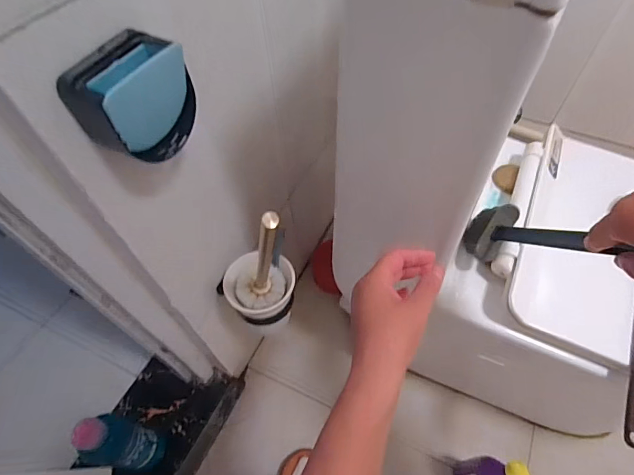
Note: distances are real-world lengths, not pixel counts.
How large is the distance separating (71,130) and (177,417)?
0.599 metres

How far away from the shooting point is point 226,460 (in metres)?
0.754

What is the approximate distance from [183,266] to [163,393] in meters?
0.378

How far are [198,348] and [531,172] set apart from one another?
613 mm

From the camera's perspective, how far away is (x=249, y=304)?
56.1 cm

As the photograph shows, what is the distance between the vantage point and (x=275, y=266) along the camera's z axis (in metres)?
0.590

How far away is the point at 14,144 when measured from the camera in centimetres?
32.1

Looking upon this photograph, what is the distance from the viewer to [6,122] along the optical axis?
305mm

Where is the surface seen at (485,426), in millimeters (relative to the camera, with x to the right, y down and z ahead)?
(336, 376, 748)

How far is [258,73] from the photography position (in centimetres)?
52.8

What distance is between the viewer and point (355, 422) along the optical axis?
0.262 meters

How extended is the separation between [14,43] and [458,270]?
1.599 feet

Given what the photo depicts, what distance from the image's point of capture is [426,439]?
0.743m

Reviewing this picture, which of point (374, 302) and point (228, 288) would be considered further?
point (228, 288)

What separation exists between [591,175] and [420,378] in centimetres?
50.9

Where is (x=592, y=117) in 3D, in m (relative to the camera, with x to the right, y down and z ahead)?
(0.586, -0.253, 0.784)

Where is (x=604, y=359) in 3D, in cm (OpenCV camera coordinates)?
(33.5, 14.3, 42.9)

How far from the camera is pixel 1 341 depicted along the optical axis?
823mm

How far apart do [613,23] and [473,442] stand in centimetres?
81.9

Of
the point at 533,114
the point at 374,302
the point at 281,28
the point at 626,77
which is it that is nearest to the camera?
the point at 374,302

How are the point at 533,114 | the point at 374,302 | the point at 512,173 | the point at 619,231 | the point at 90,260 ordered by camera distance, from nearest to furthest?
the point at 619,231, the point at 374,302, the point at 90,260, the point at 512,173, the point at 533,114

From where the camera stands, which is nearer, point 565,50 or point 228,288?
point 228,288

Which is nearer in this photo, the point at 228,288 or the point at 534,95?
the point at 228,288
